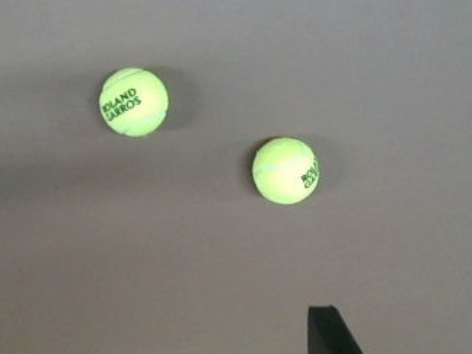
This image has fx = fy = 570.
> would the ball at (x=133, y=99) be more than 5 cm across
yes
